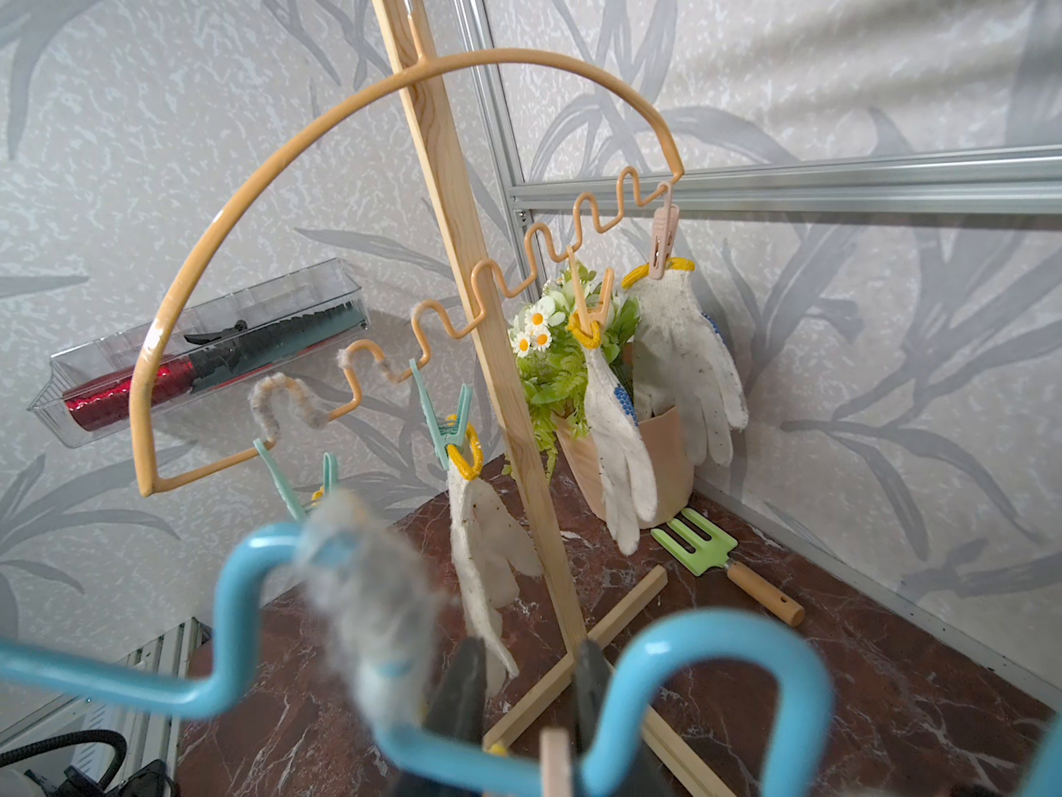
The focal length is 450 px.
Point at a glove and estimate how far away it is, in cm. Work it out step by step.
Location: (683, 363)
Edge pixels: (650, 279), (708, 455)
Size in pixels = √((708 − 650)² + (455 − 279)²) = 185 px
Physical size ≈ 19.8 cm
Depth = focal length × physical size ÷ size in pixels = 450 × 19.8 ÷ 185 = 48.2 cm
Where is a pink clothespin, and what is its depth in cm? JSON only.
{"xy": [666, 217], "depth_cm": 38.0}
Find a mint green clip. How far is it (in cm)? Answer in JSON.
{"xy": [449, 433], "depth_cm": 29.8}
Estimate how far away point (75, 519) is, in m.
0.596
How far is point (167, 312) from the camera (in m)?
0.191
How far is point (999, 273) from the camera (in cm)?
31.1
